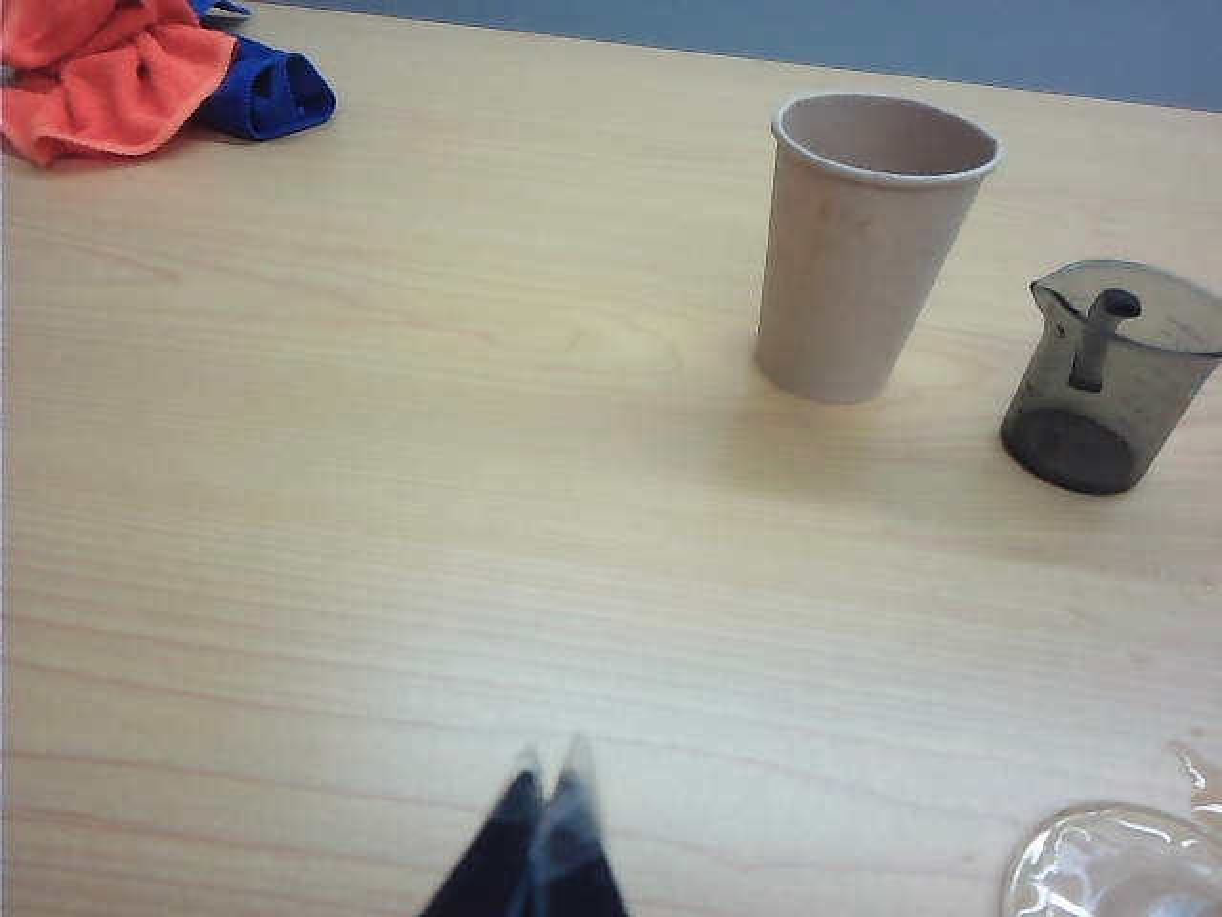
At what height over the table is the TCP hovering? ~4.2 inches
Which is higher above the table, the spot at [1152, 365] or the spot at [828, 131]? The spot at [828, 131]
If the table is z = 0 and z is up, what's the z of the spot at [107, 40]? ~1.5 inches
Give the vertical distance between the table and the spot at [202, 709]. ~0.0 inches
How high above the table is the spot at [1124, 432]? ~1.1 inches
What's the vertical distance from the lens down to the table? ~7.8 inches
